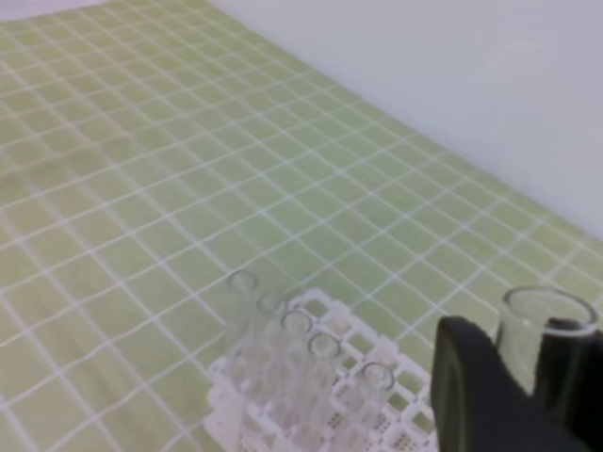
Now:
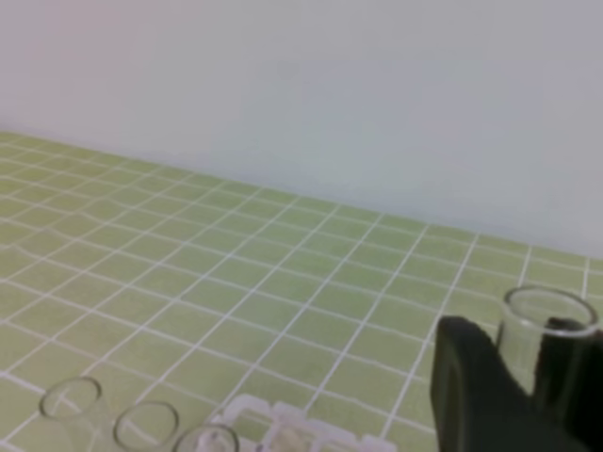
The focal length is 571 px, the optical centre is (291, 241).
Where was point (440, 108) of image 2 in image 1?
[553, 96]
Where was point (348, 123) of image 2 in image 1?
[472, 83]
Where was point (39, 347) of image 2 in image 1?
[190, 205]
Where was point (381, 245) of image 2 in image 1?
[461, 197]
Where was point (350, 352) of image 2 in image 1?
[399, 276]
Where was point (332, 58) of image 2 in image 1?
[475, 23]
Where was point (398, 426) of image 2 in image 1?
[411, 336]
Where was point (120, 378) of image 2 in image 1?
[238, 244]
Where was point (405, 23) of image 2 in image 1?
[547, 14]
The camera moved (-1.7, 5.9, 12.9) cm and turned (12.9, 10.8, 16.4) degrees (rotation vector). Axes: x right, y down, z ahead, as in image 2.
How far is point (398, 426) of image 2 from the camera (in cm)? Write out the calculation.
Match in image 1: (411, 336)
Lens distortion: small
With the camera's turn undone = (411, 336) rotated by (-12.9, -10.8, -16.4) degrees = (348, 445)
Disparity in x = 348 − 398 = -50 px
Pixels from centre = 348 − 291 = 57 px
Depth = (focal length × move right − pixels from centre × move ahead) ÷ disparity = (571 × (-1.7) − 57 × 12.9) ÷ (-50) = (-970.7 − 735.3) ÷ (-50) = -1706 ÷ (-50) = 34.1 cm
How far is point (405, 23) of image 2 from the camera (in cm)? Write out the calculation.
Match in image 1: (547, 14)
Lens distortion: small
With the camera's turn undone = (547, 14) rotated by (-12.9, -10.8, -16.4) degrees = (368, 119)
Disparity in y = 119 − 23 = 96 px
Pixels from centre = 119 − 241 = -122 px
Depth = (focal length × move down − pixels from centre × move ahead) ÷ disparity = (571 × 5.9 − (-122) × 12.9) ÷ 96 = (3368.9 − (-1573.8)) ÷ 96 = 4942.7 ÷ 96 = 51.5 cm
